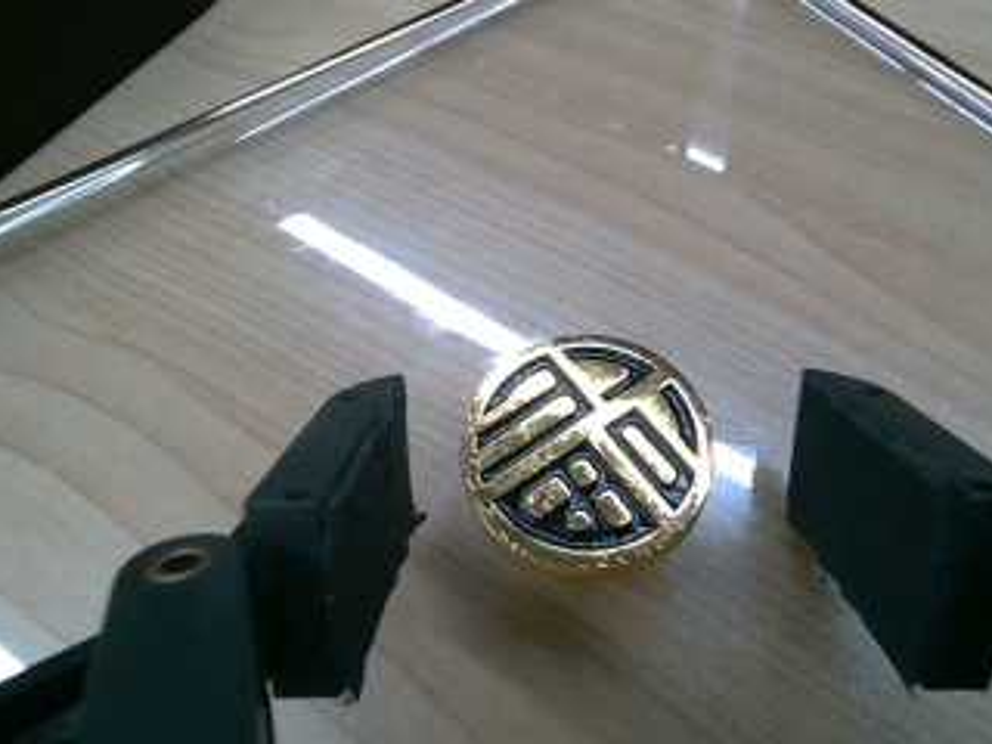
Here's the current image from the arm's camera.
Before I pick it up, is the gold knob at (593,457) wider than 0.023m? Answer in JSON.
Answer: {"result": true}
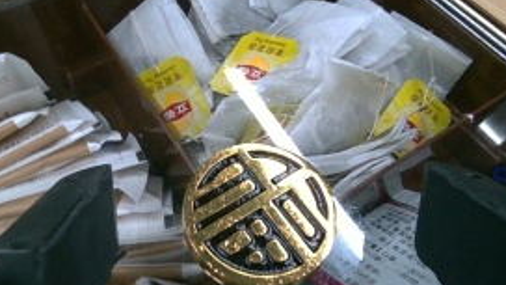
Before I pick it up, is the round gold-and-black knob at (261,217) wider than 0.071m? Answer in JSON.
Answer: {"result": false}
